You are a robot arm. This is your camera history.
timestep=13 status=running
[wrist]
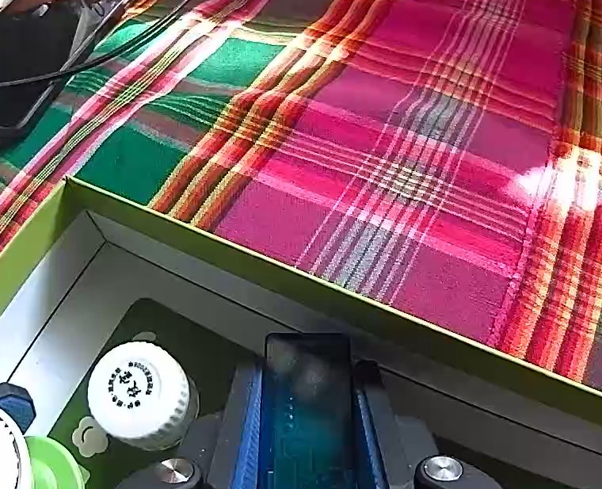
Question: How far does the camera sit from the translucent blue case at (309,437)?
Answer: about 10.8 cm

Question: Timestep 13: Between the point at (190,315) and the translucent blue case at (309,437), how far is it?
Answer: about 5.9 cm

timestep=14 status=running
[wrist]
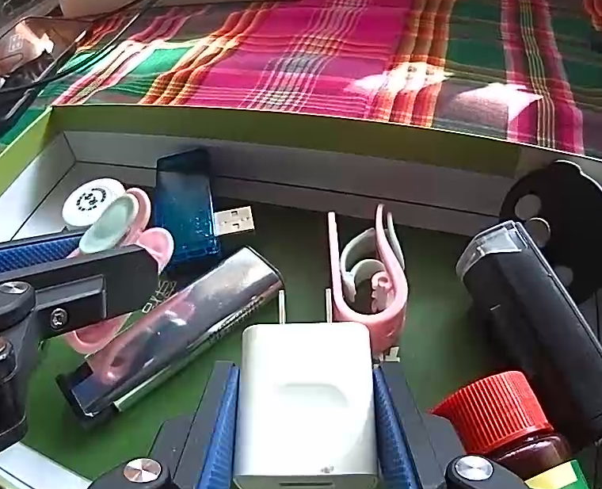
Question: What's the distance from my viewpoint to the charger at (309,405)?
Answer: about 10.7 cm

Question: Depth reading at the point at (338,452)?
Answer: about 9.9 cm

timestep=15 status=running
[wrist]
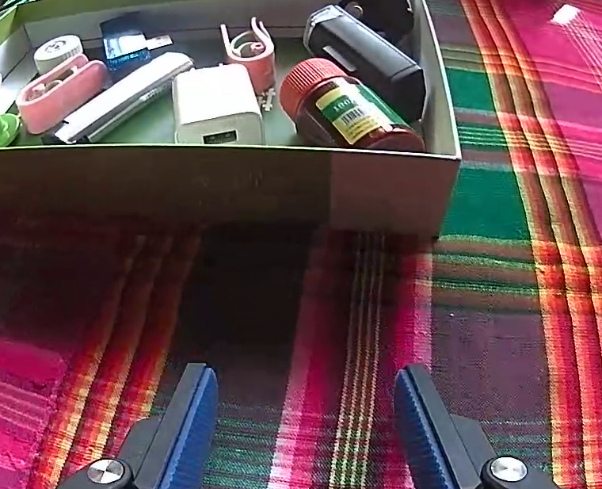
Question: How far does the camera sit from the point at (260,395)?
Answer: about 12.9 cm

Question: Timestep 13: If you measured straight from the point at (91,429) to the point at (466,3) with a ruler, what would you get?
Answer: about 27.2 cm

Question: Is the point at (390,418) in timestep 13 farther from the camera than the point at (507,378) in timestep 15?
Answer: no

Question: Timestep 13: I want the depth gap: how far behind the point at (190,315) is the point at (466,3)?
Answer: about 9.4 cm

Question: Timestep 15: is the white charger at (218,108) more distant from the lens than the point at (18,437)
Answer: yes

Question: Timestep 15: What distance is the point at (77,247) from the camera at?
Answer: about 16.3 cm

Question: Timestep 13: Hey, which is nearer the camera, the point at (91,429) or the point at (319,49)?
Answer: the point at (91,429)

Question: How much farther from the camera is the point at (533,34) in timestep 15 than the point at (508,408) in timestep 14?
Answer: 16.1 cm

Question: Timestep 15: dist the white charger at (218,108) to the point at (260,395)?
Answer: about 10.3 cm

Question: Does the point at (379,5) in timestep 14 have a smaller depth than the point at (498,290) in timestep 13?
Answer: no

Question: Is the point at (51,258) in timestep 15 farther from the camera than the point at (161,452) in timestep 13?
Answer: yes

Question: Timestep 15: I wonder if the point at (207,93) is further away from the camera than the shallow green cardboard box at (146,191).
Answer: yes

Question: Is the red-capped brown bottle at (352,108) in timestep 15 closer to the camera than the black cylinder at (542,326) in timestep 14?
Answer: no

